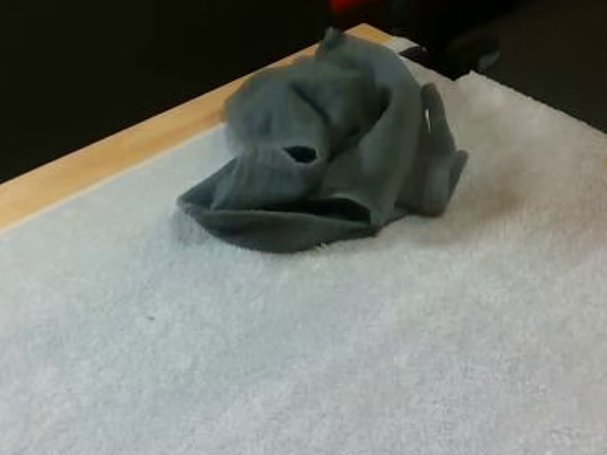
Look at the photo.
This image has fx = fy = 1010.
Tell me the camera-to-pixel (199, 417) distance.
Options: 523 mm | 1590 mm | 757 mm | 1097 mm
523 mm
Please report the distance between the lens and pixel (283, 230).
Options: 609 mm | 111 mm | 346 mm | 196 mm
609 mm
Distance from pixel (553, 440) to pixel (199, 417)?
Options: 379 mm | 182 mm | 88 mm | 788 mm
182 mm
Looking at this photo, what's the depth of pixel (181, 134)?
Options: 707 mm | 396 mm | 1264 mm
707 mm
